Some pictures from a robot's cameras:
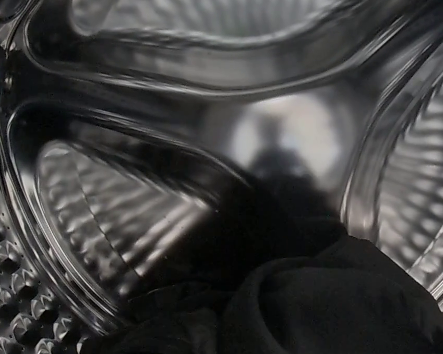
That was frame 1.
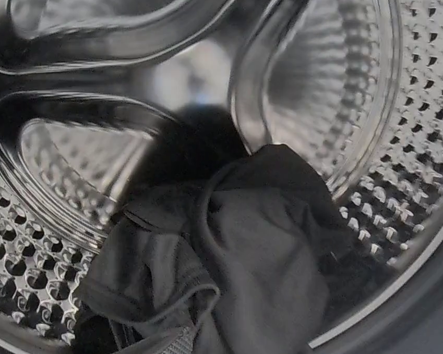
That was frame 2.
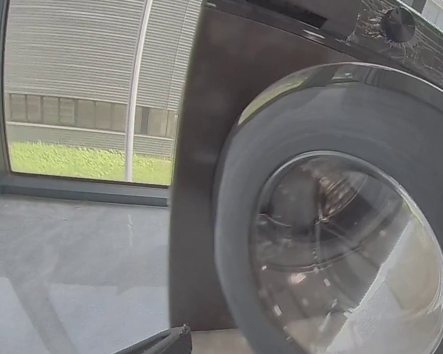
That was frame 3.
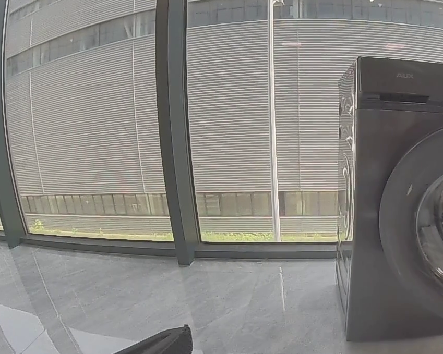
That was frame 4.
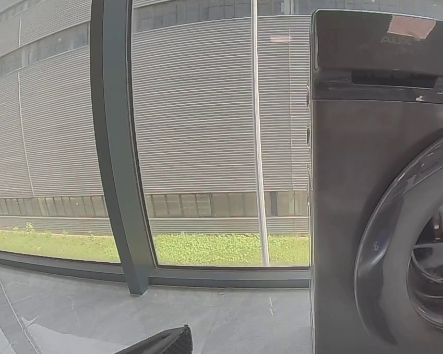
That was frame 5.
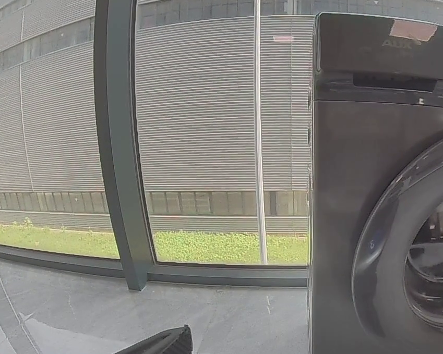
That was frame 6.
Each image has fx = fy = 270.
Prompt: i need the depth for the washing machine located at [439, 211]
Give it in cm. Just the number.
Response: 33.9

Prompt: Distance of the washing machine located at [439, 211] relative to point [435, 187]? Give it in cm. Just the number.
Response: 6.8

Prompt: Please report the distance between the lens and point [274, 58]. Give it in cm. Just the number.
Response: 93.4

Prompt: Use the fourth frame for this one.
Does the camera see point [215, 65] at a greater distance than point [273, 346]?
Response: yes

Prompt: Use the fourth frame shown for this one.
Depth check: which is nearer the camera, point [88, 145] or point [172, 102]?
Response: point [172, 102]

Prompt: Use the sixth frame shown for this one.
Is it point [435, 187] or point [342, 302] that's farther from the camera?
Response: point [342, 302]

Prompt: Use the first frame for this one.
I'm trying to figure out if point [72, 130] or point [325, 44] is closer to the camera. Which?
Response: point [325, 44]

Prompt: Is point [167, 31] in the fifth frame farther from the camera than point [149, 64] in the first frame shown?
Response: yes

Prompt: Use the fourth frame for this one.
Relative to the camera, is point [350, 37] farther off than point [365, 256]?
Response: yes

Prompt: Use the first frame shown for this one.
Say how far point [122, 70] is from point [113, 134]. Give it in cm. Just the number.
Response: 4.6

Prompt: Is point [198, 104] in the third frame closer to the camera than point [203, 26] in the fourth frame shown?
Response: yes

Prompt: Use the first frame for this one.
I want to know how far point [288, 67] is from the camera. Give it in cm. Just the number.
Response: 16.3

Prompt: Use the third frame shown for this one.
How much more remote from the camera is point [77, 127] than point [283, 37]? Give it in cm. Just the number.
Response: 67.3

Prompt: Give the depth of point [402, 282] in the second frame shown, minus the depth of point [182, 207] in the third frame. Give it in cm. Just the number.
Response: -34.2

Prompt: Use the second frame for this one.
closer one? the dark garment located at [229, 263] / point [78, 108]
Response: dark garment located at [229, 263]

